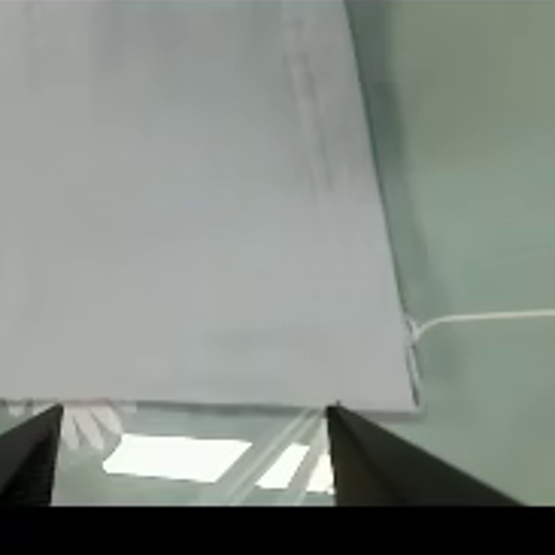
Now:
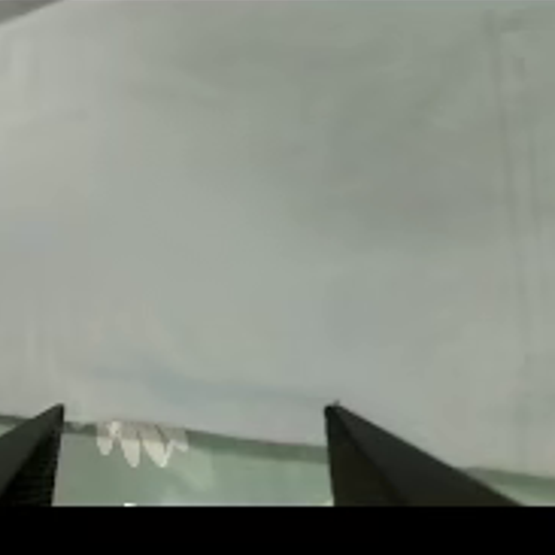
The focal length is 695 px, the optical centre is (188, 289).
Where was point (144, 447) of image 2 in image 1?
[88, 428]
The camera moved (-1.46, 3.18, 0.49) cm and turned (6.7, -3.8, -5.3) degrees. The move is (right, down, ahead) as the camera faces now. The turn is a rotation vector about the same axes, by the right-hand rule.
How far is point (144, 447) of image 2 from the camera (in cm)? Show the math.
Same point in image 1: (88, 428)
Lens distortion: small
With the camera's turn undone = (88, 428) rotated by (-6.7, 3.8, 5.3) degrees = (116, 505)
Disparity in y = 505 - 447 = 58 px
Pixels from centre = 505 - 289 = 216 px
Depth = (focal length · move down - pixels from centre · move ahead) / disparity = (695 · 3.18 - 216 · 0.49) / 58 = (2210.1 - 105.84) / 58 = 2104.26 / 58 = 36.3 cm
